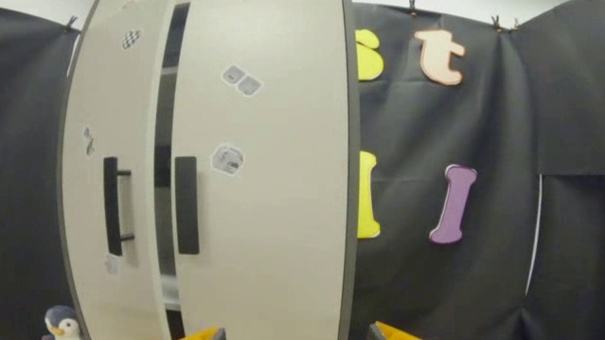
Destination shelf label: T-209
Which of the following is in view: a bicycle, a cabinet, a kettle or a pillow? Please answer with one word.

Cabinet

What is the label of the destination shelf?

T-209

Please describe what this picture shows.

The picture shows a pale cabinet with dark handles and its doors slightly apart, in front of black sheeting decorated with colourful letter shapes, with a toy penguin at the lower left.

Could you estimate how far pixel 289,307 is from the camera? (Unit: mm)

~406 mm

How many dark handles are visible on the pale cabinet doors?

Two dark handles are visible.

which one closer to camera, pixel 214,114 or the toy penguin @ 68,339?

pixel 214,114

